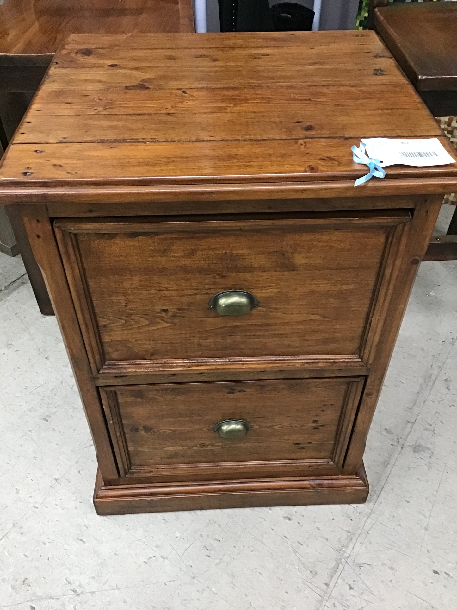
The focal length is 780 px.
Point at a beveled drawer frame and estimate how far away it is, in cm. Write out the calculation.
Pixel: (230, 363)
Edges: (74, 302), (388, 282)
Size in the image = sqrt((388 - 74)^2 + (302 - 282)^2) = 315 px
Actual size ≈ 44.3 cm
Depth = focal length * actual size / size in the image = 780 * 44.3 / 315 = 109.7 cm
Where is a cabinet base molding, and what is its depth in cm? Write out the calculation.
Pixel: (228, 494)
Edges: (94, 499), (367, 487)
Size in the image = sqrt((367 - 94)^2 + (499 - 487)^2) = 273 px
Actual size ≈ 48.7 cm
Depth = focal length * actual size / size in the image = 780 * 48.7 / 273 = 139.1 cm
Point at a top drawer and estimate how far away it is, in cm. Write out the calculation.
Pixel: (213, 260)
Edges: (72, 292), (381, 277)
Size in the image = sqrt((381 - 72)^2 + (292 - 277)^2) = 309 px
Actual size ≈ 43.0 cm
Depth = focal length * actual size / size in the image = 780 * 43.0 / 309 = 108.5 cm
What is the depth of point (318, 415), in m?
1.282
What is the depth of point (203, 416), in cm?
127.2
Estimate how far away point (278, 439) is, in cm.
132.0
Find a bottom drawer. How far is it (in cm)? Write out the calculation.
Pixel: (231, 428)
Edges: (111, 434), (352, 423)
Size in the image = sqrt((352 - 111)^2 + (434 - 423)^2) = 241 px
Actual size ≈ 40.1 cm
Depth = focal length * actual size / size in the image = 780 * 40.1 / 241 = 129.8 cm
